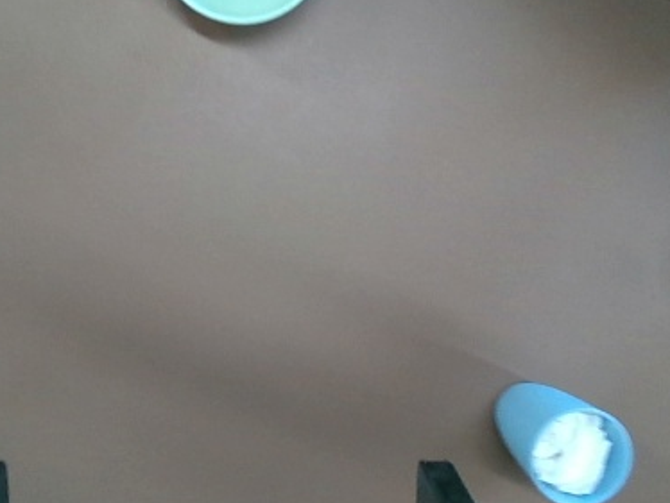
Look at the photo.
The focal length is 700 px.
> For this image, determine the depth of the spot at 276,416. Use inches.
24.4 in
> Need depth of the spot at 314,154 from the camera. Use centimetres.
59.5 cm
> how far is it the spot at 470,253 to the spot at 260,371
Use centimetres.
21.2 cm
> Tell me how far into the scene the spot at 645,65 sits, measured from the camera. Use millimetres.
632 mm
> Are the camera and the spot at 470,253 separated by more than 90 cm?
No
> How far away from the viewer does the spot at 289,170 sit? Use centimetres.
59.4 cm
